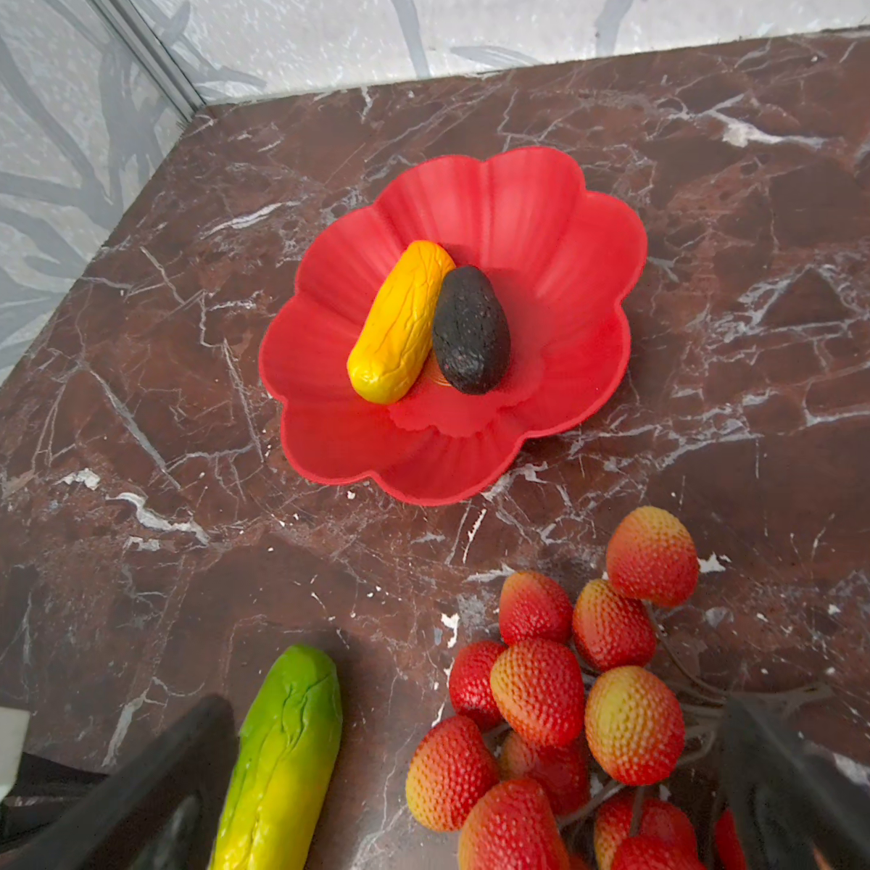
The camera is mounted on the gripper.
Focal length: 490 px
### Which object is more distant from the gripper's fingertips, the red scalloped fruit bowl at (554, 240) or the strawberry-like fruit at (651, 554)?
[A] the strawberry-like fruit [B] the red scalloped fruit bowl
[B] the red scalloped fruit bowl

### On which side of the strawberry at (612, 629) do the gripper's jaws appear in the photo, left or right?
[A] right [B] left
[B] left

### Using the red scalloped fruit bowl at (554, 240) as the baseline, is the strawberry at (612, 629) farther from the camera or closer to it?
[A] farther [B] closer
[B] closer

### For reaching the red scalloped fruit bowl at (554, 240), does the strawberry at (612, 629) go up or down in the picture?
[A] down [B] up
[B] up

